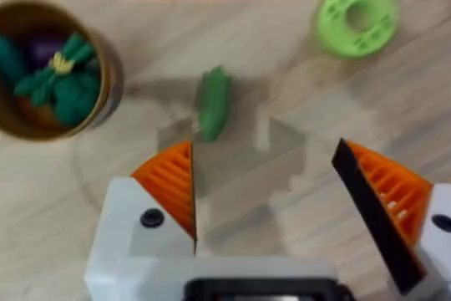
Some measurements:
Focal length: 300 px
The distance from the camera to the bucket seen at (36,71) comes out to 36 centimetres.
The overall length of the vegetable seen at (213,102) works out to 9 centimetres.
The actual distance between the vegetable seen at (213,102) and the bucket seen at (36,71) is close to 21 centimetres.
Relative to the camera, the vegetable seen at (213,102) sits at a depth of 36 centimetres.
